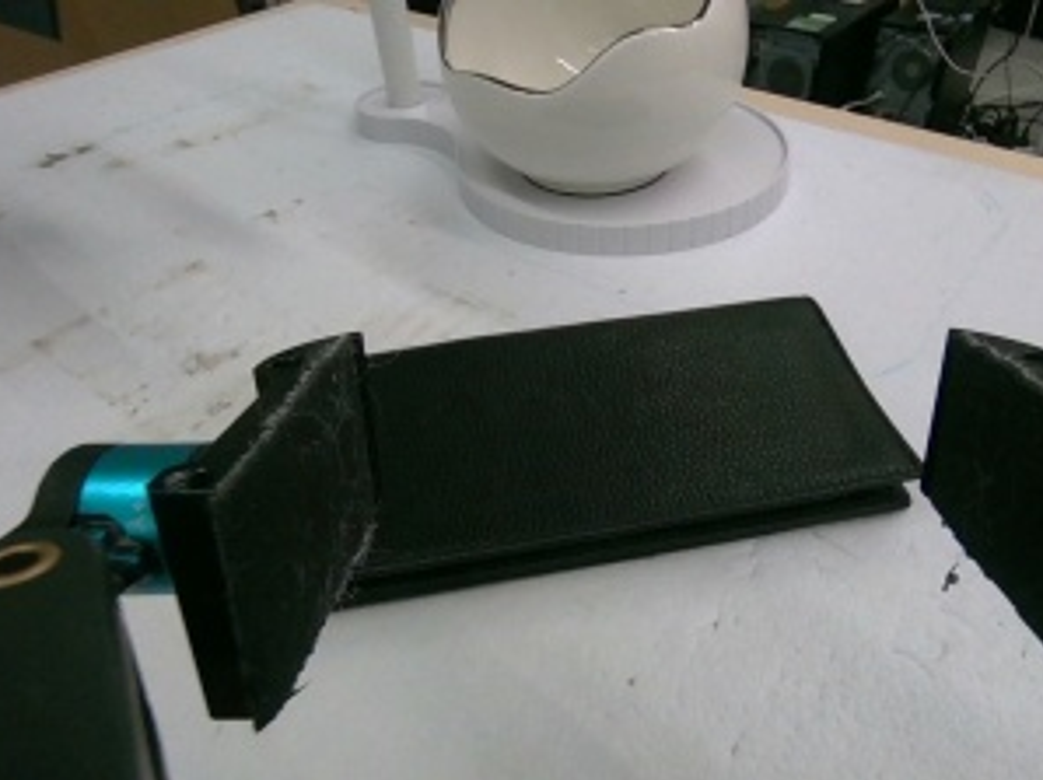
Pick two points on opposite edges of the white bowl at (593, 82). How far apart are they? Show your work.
True span ≈ 12.0 cm
Edge pixels: (449, 96), (733, 96)
Span in pixels = 733 - 449 = 284 px
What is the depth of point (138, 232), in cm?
36.7
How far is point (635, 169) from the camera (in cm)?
32.6
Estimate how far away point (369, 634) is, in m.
0.203
